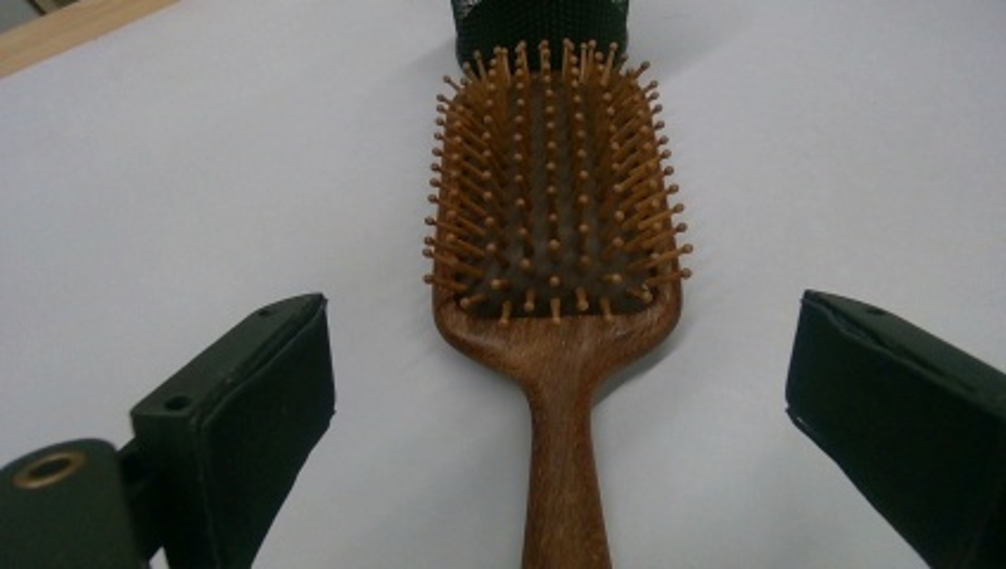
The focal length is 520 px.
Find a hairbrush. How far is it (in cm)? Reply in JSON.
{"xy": [554, 250], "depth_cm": 16.3}
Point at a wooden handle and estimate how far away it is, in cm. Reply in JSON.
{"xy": [563, 529], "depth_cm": 13.2}
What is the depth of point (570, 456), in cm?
14.2
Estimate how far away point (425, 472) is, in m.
0.158
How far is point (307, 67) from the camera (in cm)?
25.8
